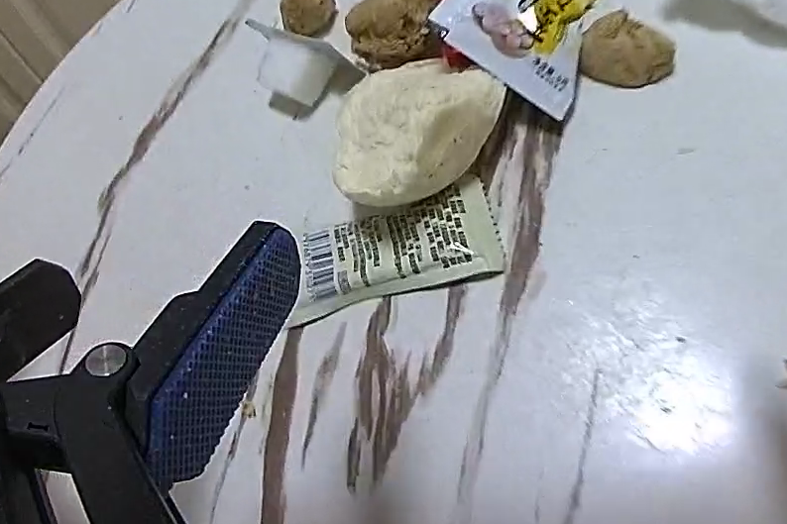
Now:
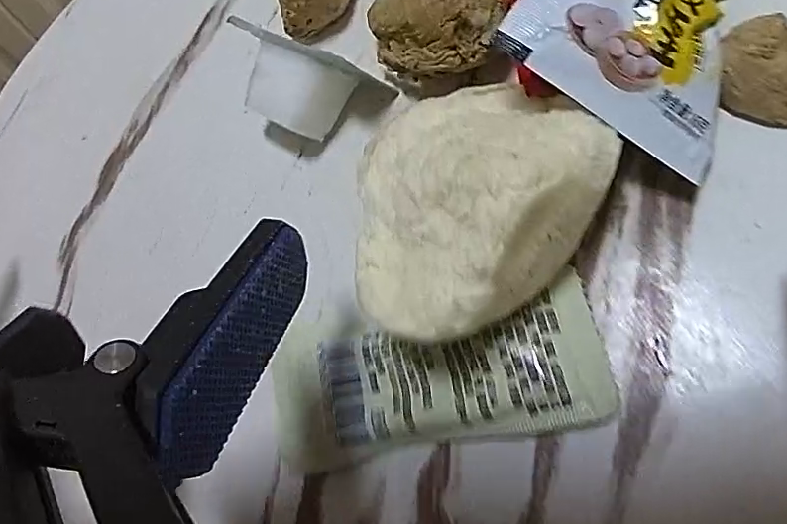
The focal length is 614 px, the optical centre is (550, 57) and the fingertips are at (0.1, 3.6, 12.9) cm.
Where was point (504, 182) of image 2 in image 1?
[426, 101]
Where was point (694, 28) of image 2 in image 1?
[561, 19]
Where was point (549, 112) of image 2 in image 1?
[461, 73]
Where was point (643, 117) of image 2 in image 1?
[522, 75]
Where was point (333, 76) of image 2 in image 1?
[320, 59]
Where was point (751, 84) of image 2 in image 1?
[602, 57]
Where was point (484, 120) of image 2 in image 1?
[418, 74]
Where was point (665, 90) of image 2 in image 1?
[537, 57]
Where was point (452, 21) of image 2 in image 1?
[401, 19]
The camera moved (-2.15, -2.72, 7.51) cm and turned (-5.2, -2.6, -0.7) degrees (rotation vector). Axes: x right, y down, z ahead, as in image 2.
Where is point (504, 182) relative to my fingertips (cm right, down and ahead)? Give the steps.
In image 1: (426, 101)
Lens distortion: small
With the camera's turn undone = (426, 101) rotated by (5.2, 2.6, 0.7) degrees = (455, 44)
Shift in y = 44 - 182 = -138 px
Pixels from centre = 44 - 57 = -13 px
Depth = (focal length * move down - pixels from centre * move ahead) / shift = (614 * (-2.72) - (-13) * 7.51) / (-138) = (-1670.08 - (-97.63)) / (-138) = -1572.45 / (-138) = 11.4 cm
Right of the camera = (x - centre x) * depth / focal length = (504 - 550) * 11.4 / 614 = -0.9 cm
Down from the camera = (y - centre y) * depth / focal length = (182 - 57) * 11.4 / 614 = 2.3 cm
From the fingertips = (right, down, depth) - fingertips = (-0.9, 2.3, 11.4) - (0.1, 3.6, 12.9) = (-1.0, -1.3, -1.5) cm
Would closing now pinch that exact spot? maybe
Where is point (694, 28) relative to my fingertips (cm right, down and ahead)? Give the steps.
In image 1: (561, 19)
Lens distortion: small
With the camera's turn undone = (561, 19) rotated by (5.2, 2.6, 0.7) degrees = (590, -37)
Shift in x = 590 - 694 = -104 px
Pixels from centre = 590 - 550 = 40 px
Depth = (focal length * move right - pixels from centre * move ahead) / shift = (614 * (-2.15) - 40 * 7.51) / (-104) = (-1320.1 - 300.4) / (-104) = -1620.5 / (-104) = 15.6 cm
Right of the camera = (x - centre x) * depth / focal length = (694 - 550) * 15.6 / 614 = 3.7 cm
Down from the camera = (y - centre y) * depth / focal length = (28 - 57) * 15.6 / 614 = -0.7 cm
From the fingertips = (right, down, depth) - fingertips = (3.7, -0.7, 15.6) - (0.1, 3.6, 12.9) = (3.6, -4.3, 2.7) cm
Would closing now pinch that exact spot? no
